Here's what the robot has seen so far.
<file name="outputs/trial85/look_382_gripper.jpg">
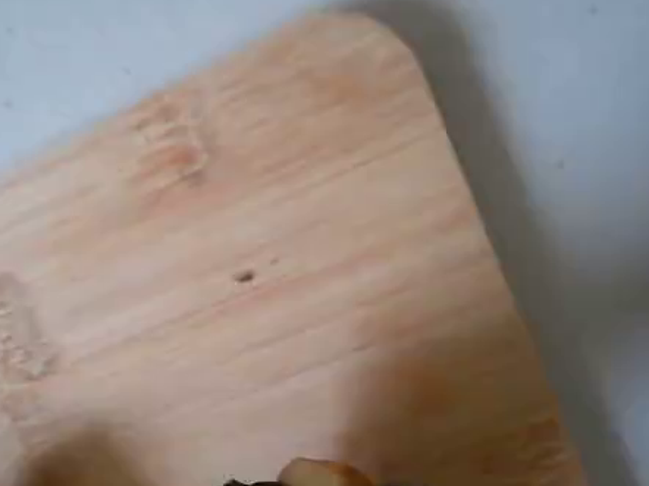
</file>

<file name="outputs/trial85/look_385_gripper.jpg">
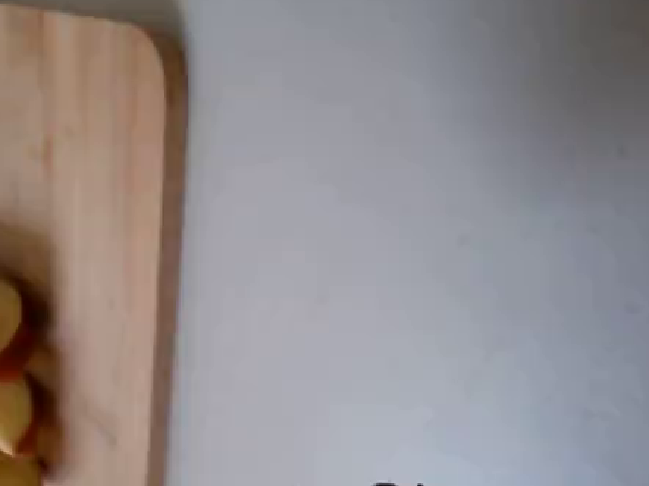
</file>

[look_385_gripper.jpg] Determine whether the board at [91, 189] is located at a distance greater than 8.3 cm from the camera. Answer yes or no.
Yes.
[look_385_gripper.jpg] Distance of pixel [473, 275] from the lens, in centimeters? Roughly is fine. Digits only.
10
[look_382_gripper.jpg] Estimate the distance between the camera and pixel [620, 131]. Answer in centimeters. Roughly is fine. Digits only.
11
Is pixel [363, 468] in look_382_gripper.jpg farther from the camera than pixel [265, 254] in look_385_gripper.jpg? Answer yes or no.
No.
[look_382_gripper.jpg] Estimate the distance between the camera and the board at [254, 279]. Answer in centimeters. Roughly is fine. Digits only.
10
